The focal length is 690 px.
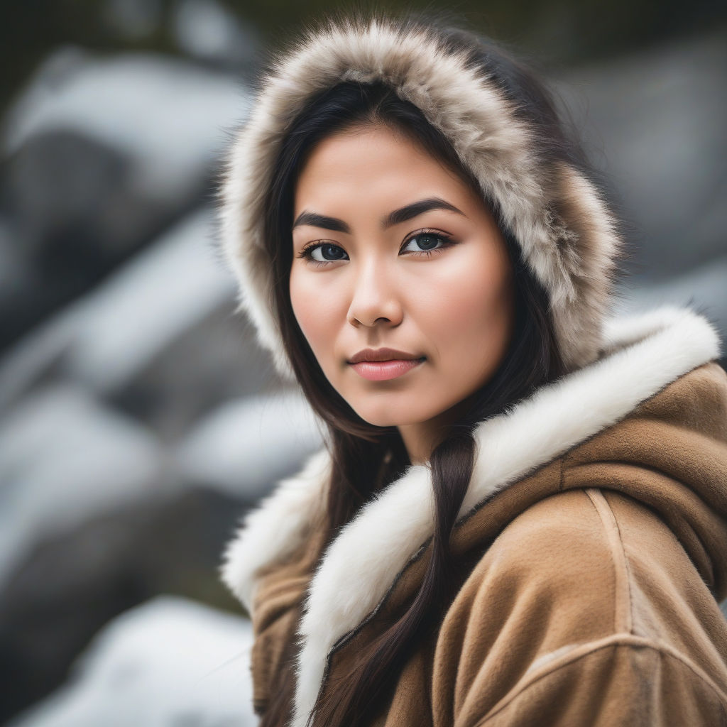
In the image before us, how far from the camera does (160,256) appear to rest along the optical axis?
132 inches

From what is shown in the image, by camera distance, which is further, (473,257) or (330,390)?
(330,390)

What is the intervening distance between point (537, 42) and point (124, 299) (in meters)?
2.25

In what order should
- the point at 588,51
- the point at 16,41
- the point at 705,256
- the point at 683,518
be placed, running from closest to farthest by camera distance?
1. the point at 683,518
2. the point at 705,256
3. the point at 588,51
4. the point at 16,41

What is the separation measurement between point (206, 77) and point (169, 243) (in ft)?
3.17

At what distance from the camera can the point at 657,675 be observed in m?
0.60

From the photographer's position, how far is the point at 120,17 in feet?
12.0

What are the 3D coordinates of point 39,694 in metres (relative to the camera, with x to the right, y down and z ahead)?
(-1.22, 1.25, 2.58)

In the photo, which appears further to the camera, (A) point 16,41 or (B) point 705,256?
(A) point 16,41

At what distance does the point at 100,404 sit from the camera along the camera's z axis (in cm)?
305

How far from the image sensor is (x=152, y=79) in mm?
3551

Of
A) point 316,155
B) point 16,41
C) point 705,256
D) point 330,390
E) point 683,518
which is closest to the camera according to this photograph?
point 683,518

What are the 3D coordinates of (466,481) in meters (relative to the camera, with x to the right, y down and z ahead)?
(0.12, 0.14, 0.80)

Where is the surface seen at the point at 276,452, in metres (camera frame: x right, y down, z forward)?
(-0.34, 0.35, 2.72)

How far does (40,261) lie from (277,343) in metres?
2.65

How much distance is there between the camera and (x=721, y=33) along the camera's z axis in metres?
2.79

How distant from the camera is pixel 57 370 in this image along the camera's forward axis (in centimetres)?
316

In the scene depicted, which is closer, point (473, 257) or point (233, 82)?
point (473, 257)

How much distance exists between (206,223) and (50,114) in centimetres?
94

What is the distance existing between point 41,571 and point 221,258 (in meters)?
1.98

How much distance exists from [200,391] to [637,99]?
2.24 m

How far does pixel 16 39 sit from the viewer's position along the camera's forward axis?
3.63 m

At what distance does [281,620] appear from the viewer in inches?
48.6
